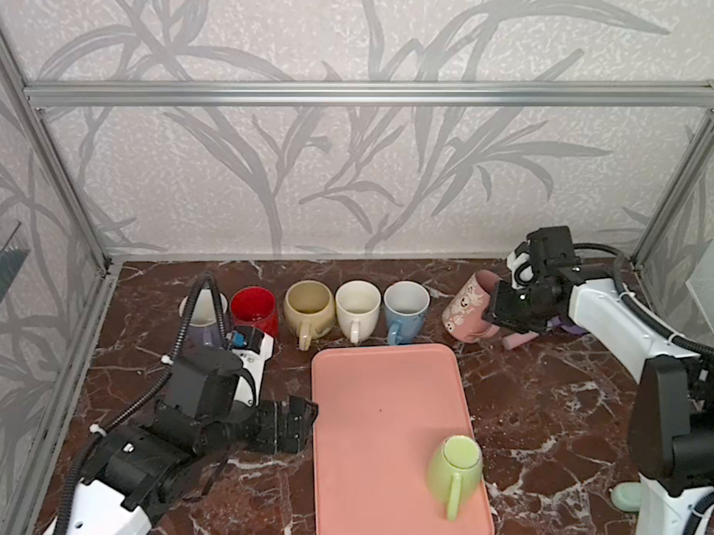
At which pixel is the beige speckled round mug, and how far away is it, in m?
(306, 305), 1.106 m
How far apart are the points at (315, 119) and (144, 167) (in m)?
0.349
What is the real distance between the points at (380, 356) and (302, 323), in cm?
16.0
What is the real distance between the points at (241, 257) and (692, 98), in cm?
90.6
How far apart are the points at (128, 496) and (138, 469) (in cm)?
2.4
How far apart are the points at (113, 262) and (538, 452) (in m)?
0.960
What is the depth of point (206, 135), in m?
1.052
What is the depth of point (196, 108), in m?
1.015
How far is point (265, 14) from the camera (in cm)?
88.5
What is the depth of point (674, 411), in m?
0.553
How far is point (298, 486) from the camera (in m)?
0.913
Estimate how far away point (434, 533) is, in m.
0.862
